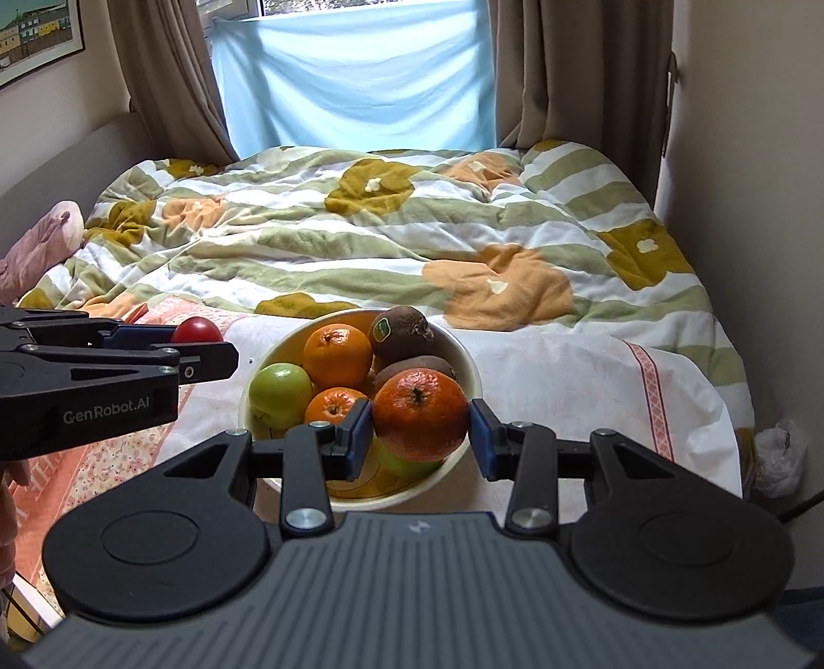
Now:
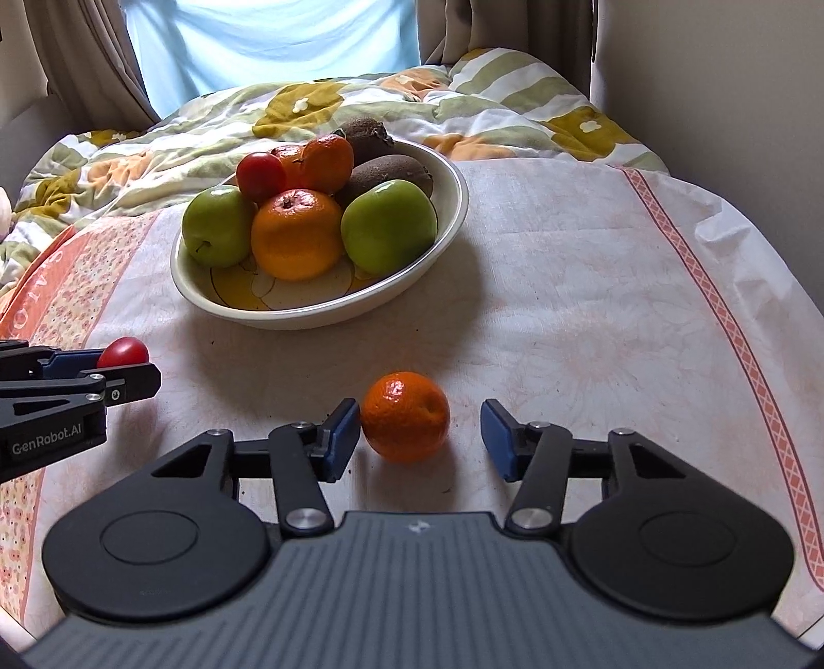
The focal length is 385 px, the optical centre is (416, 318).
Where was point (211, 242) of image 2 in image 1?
[271, 415]
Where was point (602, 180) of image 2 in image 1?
[617, 376]
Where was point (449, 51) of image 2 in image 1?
[524, 136]
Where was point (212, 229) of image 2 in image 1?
[274, 406]
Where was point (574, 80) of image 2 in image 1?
[643, 175]
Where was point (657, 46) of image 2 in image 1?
[726, 154]
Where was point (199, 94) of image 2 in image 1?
[278, 142]
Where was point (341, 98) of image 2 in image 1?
[412, 187]
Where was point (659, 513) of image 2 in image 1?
on the gripper
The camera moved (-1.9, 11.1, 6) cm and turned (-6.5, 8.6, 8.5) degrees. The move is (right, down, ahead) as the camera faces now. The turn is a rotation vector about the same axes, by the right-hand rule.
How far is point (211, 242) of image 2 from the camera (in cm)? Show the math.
Same point in image 1: (271, 415)
Lens distortion: too large to triangulate
Depth by eye ≈ 20.8 cm
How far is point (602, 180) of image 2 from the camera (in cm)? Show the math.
Same point in image 1: (617, 376)
Lens distortion: too large to triangulate
Depth by eye ≈ 28.9 cm
